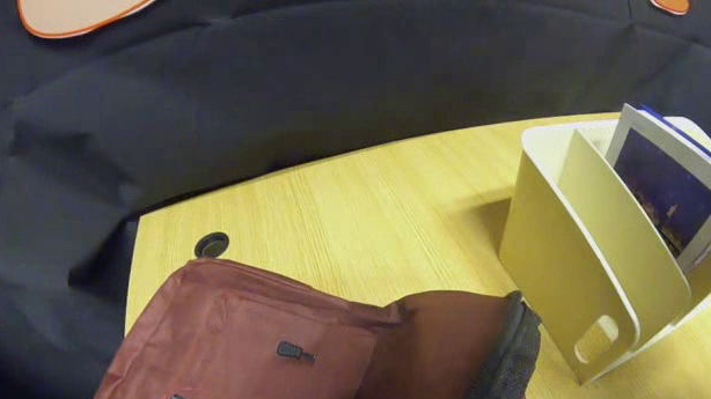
What's the camera depth reading for the pale yellow wooden table at column 373, row 211 in centimeters? Maybe 55.4 cm.
Using depth, how far is the black cloth wall at column 305, row 71 from the spot at pixel column 301, row 223 in centimeters? That's roughly 25.2 cm.
Can you measure the spot at pixel column 588, row 283 to the pale yellow wooden table at column 373, row 211 in centimeters? Close to 33.5 cm.
